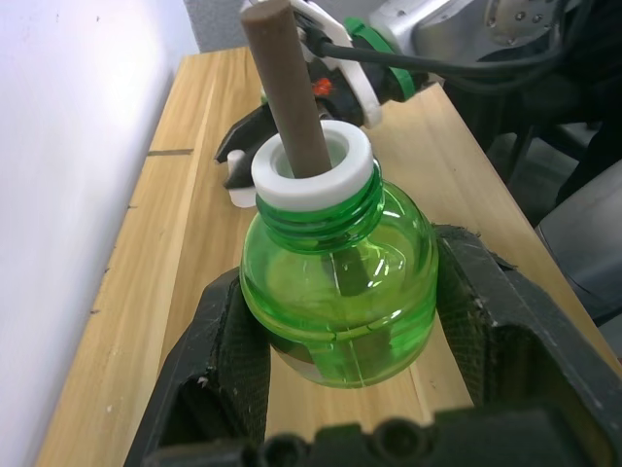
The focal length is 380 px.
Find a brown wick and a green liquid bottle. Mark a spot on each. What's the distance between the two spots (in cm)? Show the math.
Brown wick: pixel (288, 88), depth ~ 6.3 cm
Green liquid bottle: pixel (335, 292), depth ~ 7.3 cm
Difference across the image ~ 3.6 cm
Depth difference = 7.3 - 6.3 = 1.0 cm
Straight-line distance = sqrt(difference across the image**2 + depth difference**2) = sqrt(3.6**2 + 1.0**2) = 3.7 cm
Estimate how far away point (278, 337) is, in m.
0.078
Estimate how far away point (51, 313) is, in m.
0.253
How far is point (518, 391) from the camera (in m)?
0.065
